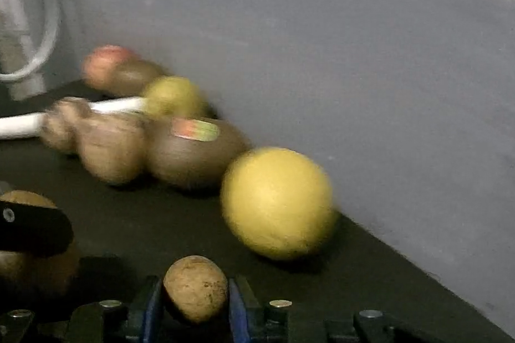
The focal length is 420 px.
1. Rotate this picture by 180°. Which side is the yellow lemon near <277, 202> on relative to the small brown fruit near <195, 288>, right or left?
Left
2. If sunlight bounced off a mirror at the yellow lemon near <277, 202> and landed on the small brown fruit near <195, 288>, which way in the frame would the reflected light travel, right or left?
Left
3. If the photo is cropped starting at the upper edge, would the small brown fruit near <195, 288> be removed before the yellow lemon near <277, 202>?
No
